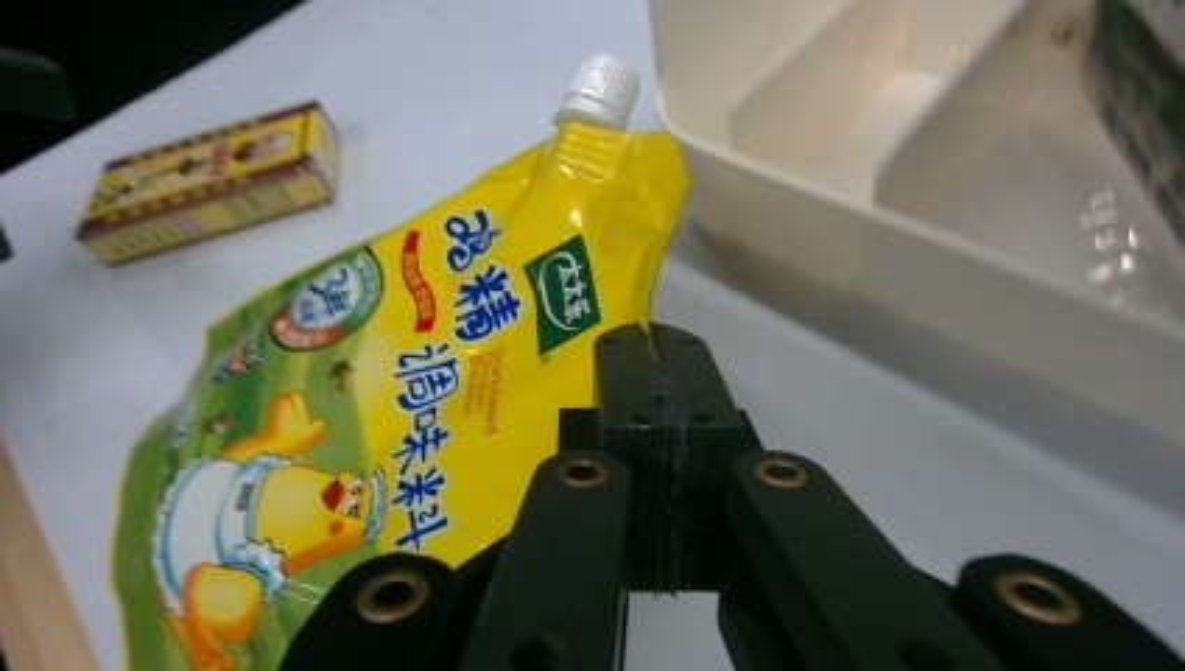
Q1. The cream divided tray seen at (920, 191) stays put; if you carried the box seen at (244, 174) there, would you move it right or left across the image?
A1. right

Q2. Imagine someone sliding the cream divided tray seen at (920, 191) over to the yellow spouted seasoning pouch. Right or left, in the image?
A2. left

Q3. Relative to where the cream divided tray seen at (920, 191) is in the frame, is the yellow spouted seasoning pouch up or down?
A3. down

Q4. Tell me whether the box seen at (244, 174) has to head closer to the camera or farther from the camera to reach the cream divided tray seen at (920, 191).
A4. closer

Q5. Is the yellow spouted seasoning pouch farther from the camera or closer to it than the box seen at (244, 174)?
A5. closer

